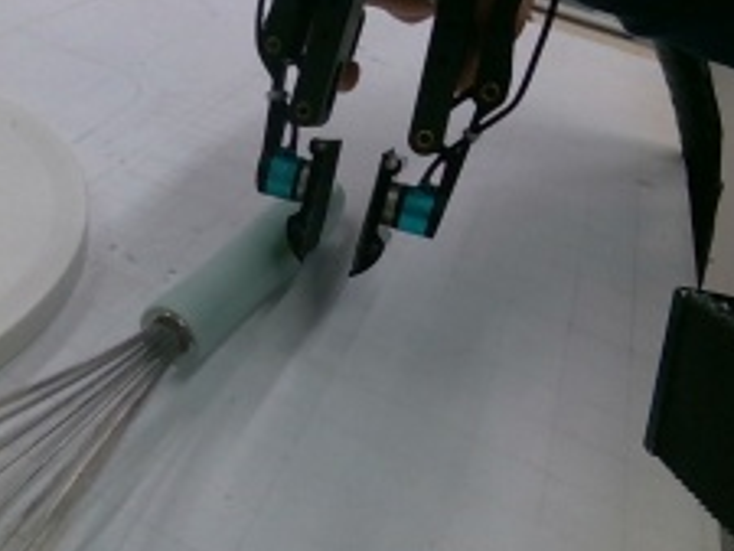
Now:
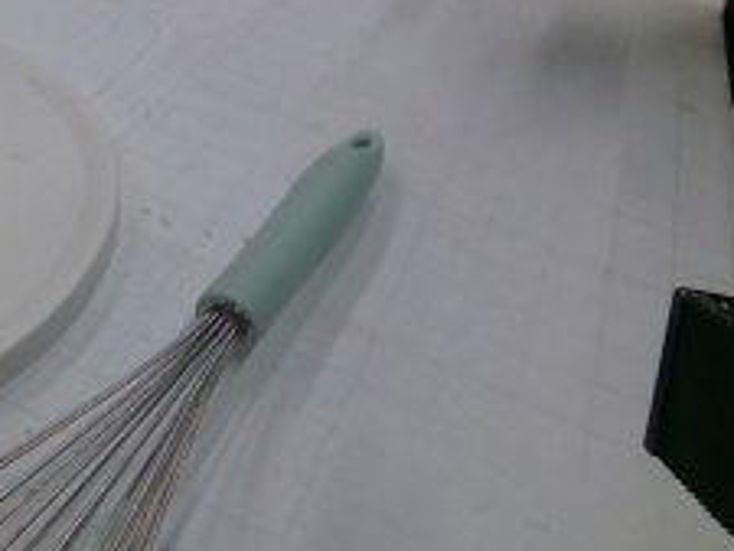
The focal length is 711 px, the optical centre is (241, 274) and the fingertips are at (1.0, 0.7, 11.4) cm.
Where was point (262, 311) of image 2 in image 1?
[208, 332]
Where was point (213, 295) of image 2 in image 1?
[158, 307]
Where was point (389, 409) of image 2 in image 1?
[340, 440]
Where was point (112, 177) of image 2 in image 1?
[82, 213]
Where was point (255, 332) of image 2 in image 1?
[197, 351]
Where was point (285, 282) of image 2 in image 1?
[235, 308]
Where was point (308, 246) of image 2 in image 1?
[261, 276]
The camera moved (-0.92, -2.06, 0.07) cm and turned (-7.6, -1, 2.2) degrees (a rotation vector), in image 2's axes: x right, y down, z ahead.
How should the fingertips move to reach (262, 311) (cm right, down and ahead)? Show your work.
Match in image 1: (208, 332)
Lens distortion: small
Without the rotation = (208, 332) rotated by (7.6, 1, -2.2) degrees = (221, 239)
Parallax in y = 239 - 311 = -72 px
Pixels from centre = 239 - 274 = -35 px
Depth = (focal length × move down - pixels from centre × move ahead) / parallax = (711 × (-2.06) - (-35) × 0.07) / (-72) = (-1464.66 - (-2.45)) / (-72) = -1462.21 / (-72) = 20.3 cm
Right of the camera = (x - centre x) × depth / focal length = (262 - 241) × 20.3 / 711 = 0.6 cm
Down from the camera = (y - centre y) × depth / focal length = (311 - 274) × 20.3 / 711 = 1.1 cm
From the fingertips = (right, down, depth) - fingertips = (0.6, 1.1, 20.3) - (1.0, 0.7, 11.4) = (-0.4, 0.4, 8.9) cm
Between the fingers? no
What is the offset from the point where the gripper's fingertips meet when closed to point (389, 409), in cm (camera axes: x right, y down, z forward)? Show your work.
Match in image 1: (340, 440)
Lens distortion: small
Without the rotation = (340, 440) rotated by (7.6, 1, -2.2) degrees = (355, 339)
Parallax in y = 339 - 409 = -70 px
Pixels from centre = 339 - 274 = 65 px
Depth = (focal length × move down - pixels from centre × move ahead) / parallax = (711 × (-2.06) - 65 × 0.07) / (-70) = (-1464.66 - 4.55) / (-70) = -1469.21 / (-70) = 21.0 cm
Right of the camera = (x - centre x) × depth / focal length = (389 - 241) × 21.0 / 711 = 4.4 cm
Down from the camera = (y - centre y) × depth / focal length = (409 - 274) × 21.0 / 711 = 4.0 cm
From the fingertips = (right, down, depth) - fingertips = (4.4, 4.0, 21.0) - (1.0, 0.7, 11.4) = (3.4, 3.3, 9.6) cm
Between the fingers? no
